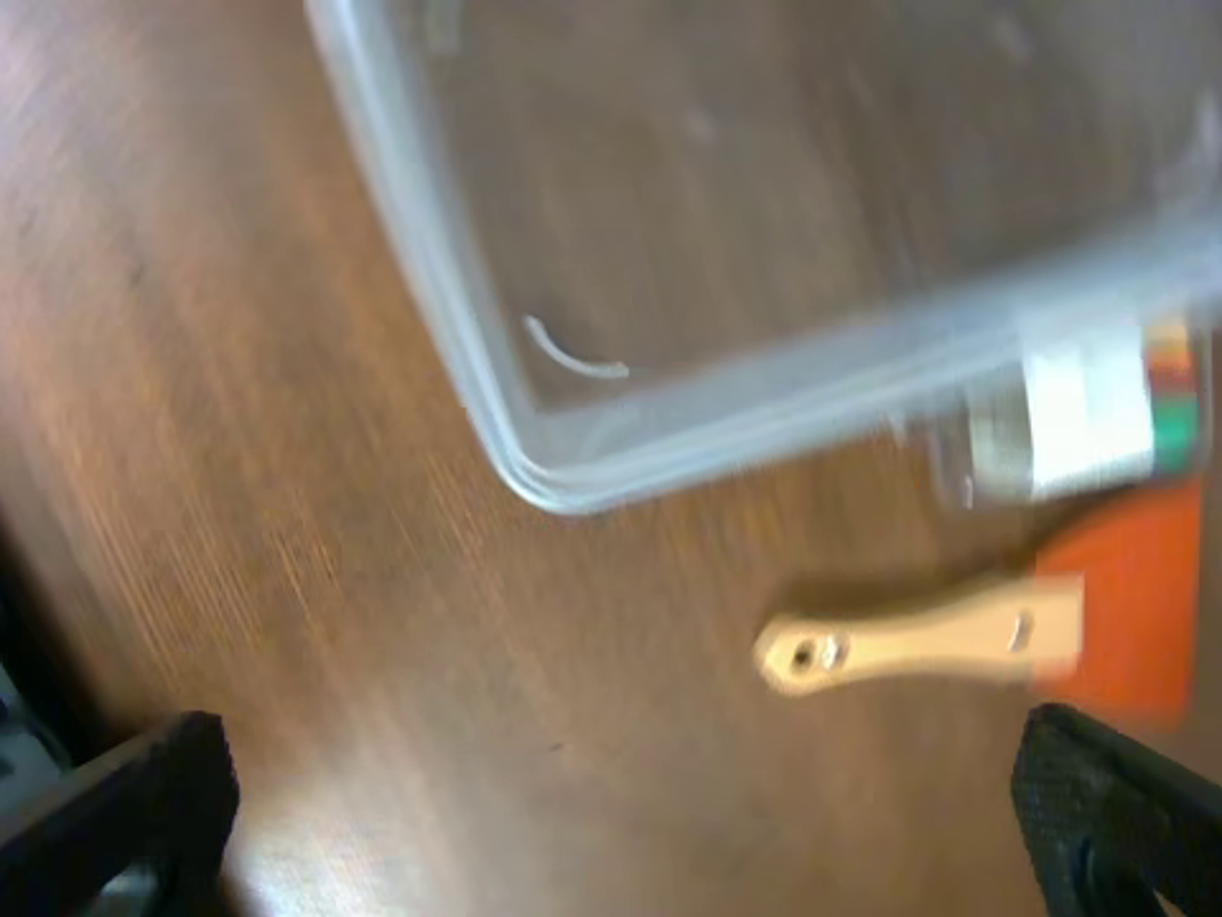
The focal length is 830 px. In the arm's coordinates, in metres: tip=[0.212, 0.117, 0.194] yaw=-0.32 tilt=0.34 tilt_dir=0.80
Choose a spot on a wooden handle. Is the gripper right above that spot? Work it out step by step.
Wooden handle: pixel (999, 635)
Going straight down, the gripper lands at: (542, 465)
Gap right in the picture: about 0.175 m
Gap up in the picture: about -0.067 m
Picture right, in the arm's axes = (cos(yaw), sin(yaw)) = (cos(-0.32), sin(-0.32)) = (0.949, -0.315)
Picture up, in the arm's axes = (-sin(yaw), cos(yaw)) = (0.315, 0.949)
Move = gap right * picture right + gap up * picture up = 0.175 * (0.949, -0.315) + (-0.067) * (0.315, 0.949) = (0.145, -0.119) m
Goal = tip + move = (0.212, 0.117) + (0.145, -0.119) = (0.357, -0.002) m
Length of the move = sqrt(0.145^2 + (-0.119)^2) = 0.188 m
Lined up (within 0.02 m)? 0.188 >= 0.02, so no
